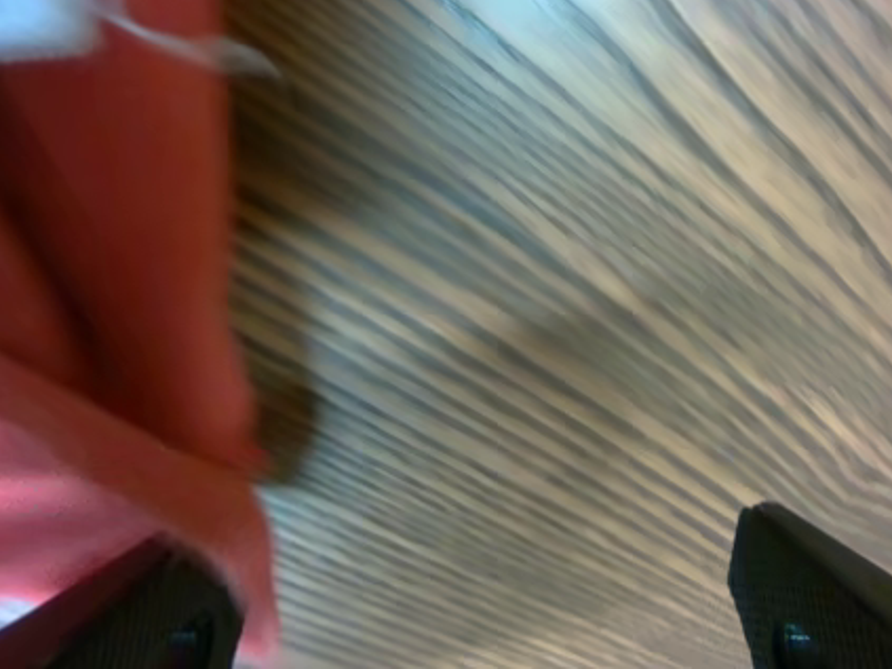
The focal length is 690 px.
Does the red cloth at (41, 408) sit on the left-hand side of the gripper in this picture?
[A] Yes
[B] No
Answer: A
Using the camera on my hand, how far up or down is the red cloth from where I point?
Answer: 1.5 cm up
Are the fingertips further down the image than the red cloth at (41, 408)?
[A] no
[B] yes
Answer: B
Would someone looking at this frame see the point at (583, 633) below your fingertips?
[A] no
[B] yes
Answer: B
